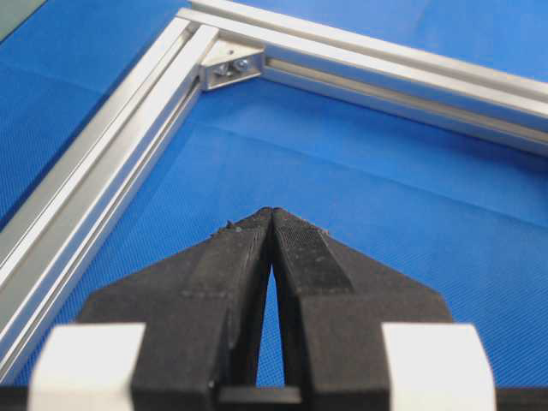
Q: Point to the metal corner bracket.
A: (229, 65)
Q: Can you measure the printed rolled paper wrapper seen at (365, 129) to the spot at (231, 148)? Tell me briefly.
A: I can't tell, because I don't see any printed rolled paper wrapper.
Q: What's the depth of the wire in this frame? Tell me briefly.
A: I can't spot any wire.
